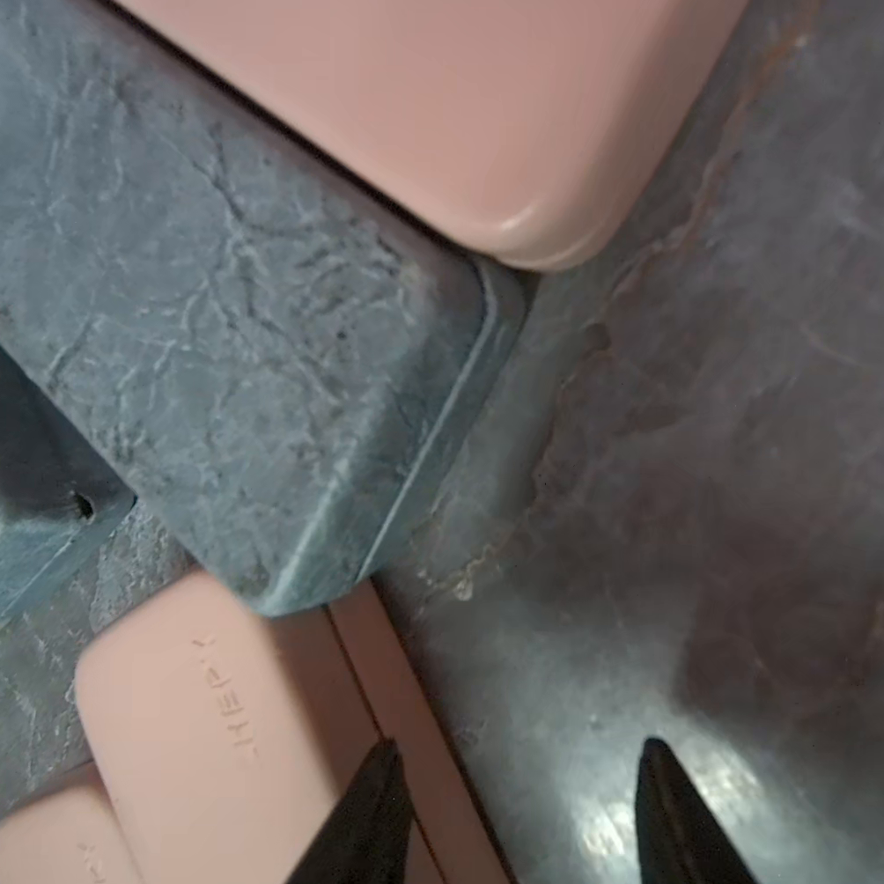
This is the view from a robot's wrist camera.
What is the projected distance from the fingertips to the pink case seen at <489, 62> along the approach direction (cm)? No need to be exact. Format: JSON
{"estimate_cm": 3}
